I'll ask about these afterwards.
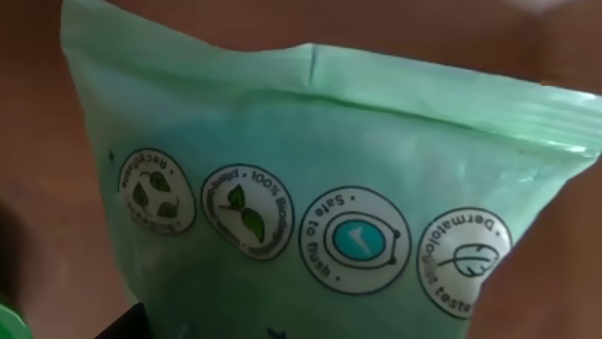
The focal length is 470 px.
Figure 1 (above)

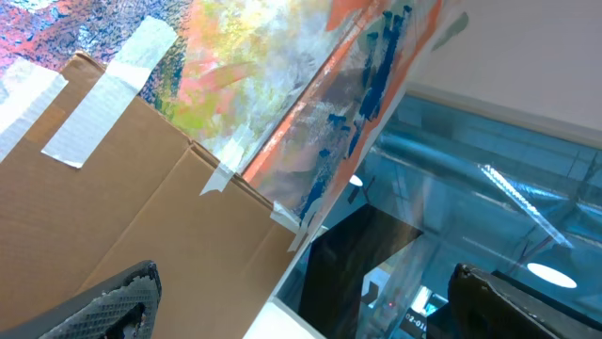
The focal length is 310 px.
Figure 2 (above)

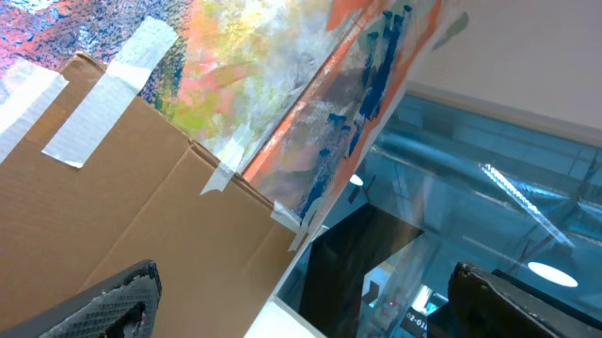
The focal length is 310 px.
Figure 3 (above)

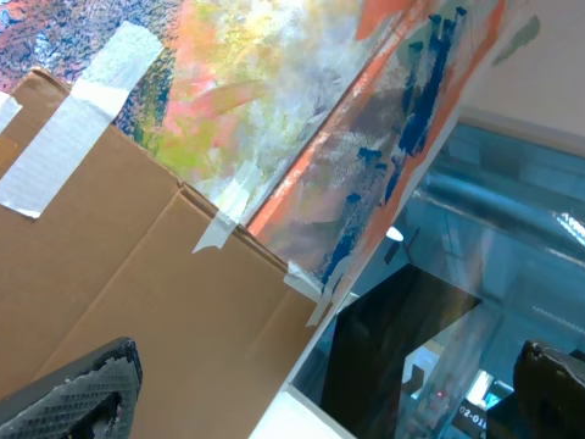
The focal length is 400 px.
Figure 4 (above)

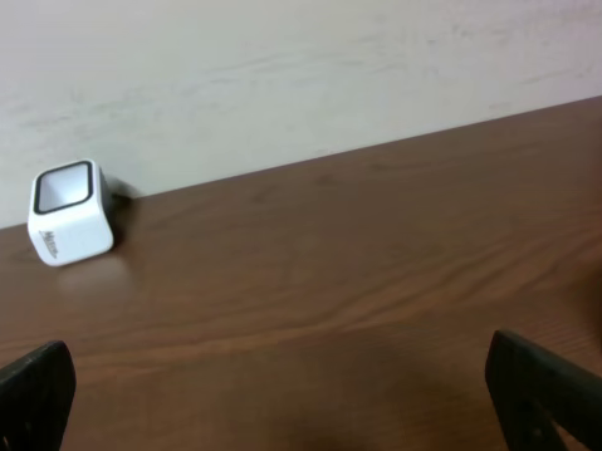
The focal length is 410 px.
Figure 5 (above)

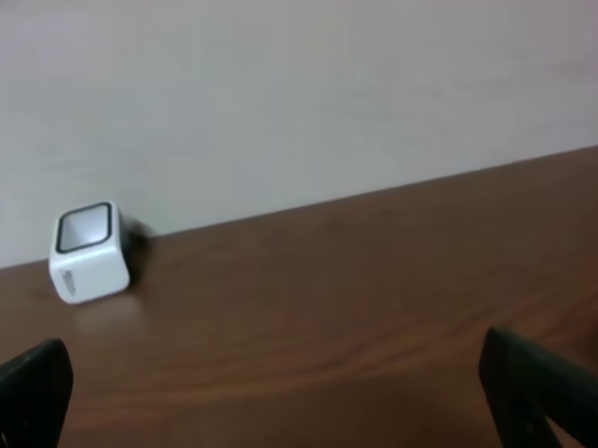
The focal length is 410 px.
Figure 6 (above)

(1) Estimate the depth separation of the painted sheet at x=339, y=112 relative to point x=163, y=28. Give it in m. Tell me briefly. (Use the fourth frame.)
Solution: It's 0.271 m deeper.
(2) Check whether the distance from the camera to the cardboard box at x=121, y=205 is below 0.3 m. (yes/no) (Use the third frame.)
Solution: no
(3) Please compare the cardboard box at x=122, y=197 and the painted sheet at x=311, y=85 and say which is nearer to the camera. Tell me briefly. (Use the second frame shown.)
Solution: the cardboard box
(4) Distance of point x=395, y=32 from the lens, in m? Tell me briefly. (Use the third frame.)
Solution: Estimated at 0.938 m.
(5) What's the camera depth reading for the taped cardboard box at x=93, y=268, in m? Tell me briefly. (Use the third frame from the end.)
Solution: Maybe 0.514 m.
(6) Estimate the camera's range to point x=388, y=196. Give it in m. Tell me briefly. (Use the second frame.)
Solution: Point x=388, y=196 sits about 1.052 m away.
